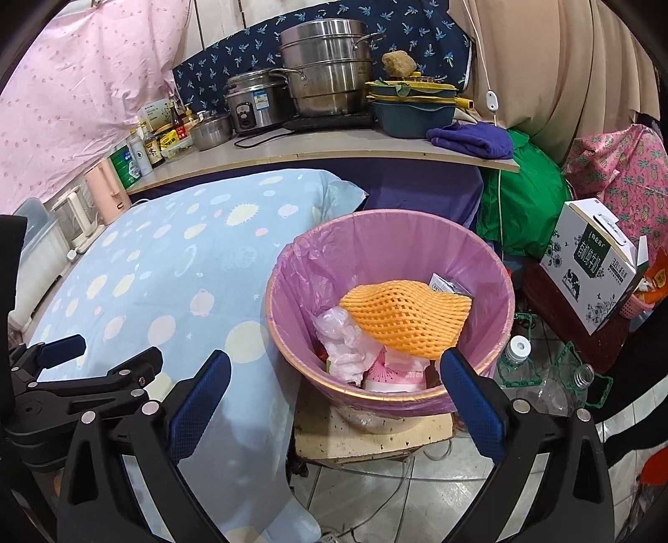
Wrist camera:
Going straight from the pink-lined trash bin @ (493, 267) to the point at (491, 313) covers 0.049 m.
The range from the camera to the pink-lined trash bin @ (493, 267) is 0.235 m.
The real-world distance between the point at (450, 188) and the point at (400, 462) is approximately 0.842 m.
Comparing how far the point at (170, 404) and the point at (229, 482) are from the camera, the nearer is the point at (170, 404).
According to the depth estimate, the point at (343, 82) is 0.572 m from the camera.
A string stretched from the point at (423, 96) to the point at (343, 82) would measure 0.266 m.
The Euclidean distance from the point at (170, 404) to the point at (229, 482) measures 0.148 m.
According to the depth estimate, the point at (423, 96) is 0.438 m from the camera.
